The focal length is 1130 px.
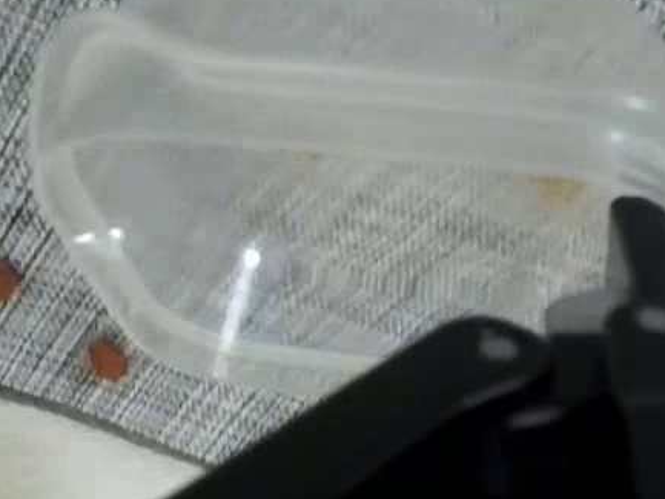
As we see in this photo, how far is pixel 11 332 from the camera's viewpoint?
0.373 metres

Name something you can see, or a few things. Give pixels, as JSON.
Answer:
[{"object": "clear plastic container", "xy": [357, 120]}]

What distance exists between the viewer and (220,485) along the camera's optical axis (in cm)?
10.1

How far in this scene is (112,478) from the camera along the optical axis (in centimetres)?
44.8

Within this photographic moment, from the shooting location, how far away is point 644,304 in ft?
0.422

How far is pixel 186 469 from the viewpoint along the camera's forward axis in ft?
1.466

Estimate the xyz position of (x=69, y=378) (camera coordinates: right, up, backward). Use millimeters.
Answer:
(-86, -42, -395)

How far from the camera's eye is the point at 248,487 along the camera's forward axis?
3.96 inches

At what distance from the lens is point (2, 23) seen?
0.873 ft

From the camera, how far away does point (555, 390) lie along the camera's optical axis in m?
0.120
